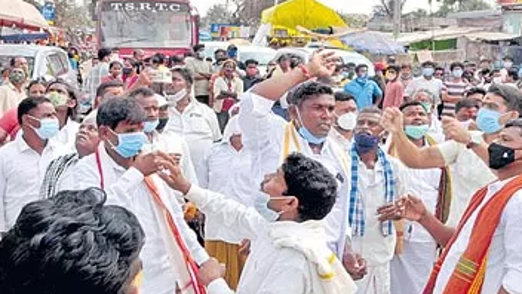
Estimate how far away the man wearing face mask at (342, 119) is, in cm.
486.3
